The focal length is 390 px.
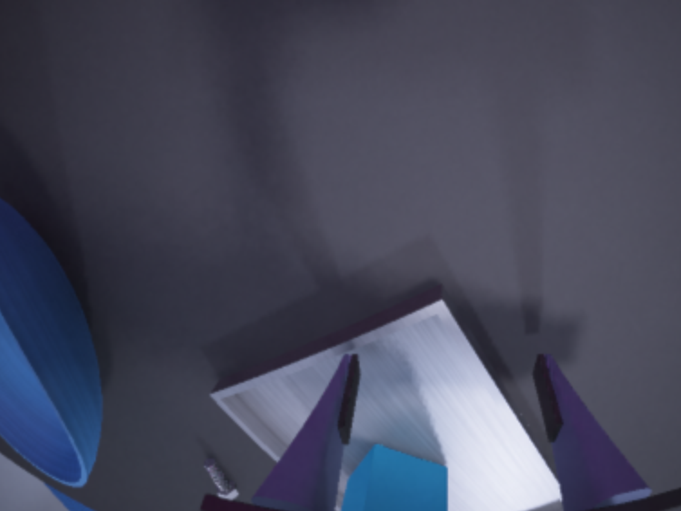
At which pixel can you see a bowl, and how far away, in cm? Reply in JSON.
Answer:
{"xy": [24, 311], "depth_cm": 11.5}

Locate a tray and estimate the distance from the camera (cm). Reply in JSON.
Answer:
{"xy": [409, 407], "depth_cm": 15.2}

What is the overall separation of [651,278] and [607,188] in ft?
0.137

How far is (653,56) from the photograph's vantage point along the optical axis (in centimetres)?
8.1

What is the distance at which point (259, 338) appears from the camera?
0.517 feet

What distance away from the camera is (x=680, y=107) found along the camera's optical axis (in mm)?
84

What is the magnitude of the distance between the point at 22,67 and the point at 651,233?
0.935ft

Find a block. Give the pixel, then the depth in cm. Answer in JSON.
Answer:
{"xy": [396, 490], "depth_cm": 14.5}

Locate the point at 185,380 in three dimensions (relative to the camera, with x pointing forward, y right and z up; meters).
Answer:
(0.183, -0.080, -0.062)

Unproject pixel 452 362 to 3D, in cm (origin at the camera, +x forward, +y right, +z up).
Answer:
(13.8, 4.0, -4.0)

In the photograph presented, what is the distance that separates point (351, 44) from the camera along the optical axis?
0.105m

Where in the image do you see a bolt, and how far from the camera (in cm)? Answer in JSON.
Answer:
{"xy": [223, 483], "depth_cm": 20.6}

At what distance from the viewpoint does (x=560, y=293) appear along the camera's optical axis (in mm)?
120

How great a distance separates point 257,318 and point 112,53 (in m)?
0.121

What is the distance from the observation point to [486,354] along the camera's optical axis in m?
0.137

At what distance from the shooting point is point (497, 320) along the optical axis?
0.130m

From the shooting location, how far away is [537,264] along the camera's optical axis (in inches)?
4.65

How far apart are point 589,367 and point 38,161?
0.879 ft
